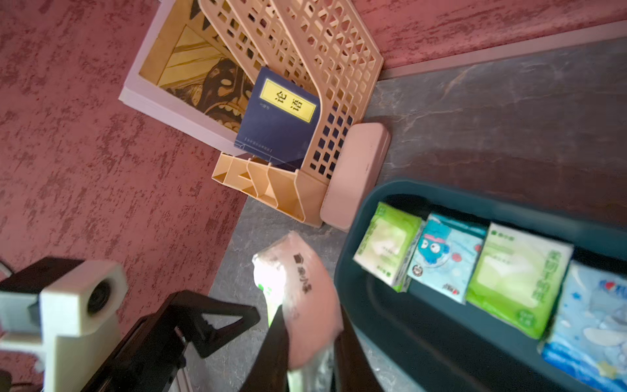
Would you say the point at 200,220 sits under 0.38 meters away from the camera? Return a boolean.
false
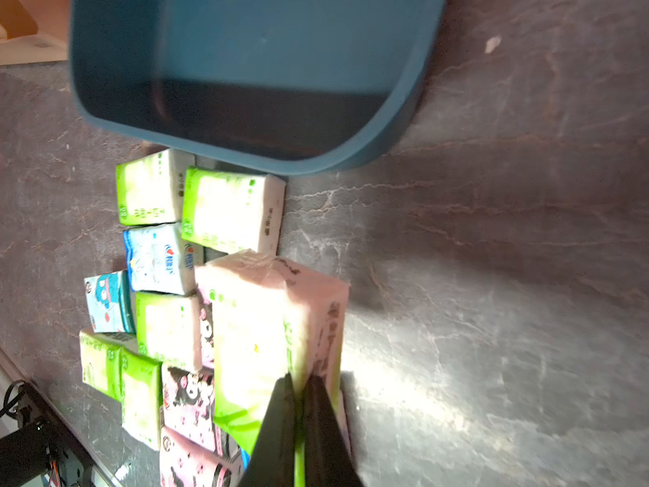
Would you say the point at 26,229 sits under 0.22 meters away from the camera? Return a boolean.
false
